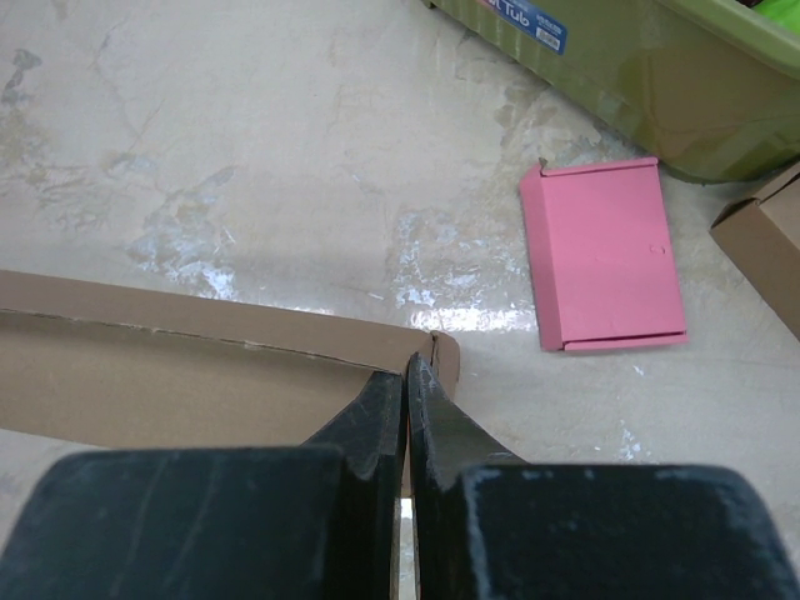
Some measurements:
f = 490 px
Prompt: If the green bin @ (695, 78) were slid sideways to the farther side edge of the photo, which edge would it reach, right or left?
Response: Left.

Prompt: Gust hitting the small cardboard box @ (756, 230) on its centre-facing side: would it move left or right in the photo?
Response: Right.

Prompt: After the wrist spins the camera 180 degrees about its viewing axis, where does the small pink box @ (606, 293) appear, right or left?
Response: Left.

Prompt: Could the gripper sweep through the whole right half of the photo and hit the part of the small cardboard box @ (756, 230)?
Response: Yes.

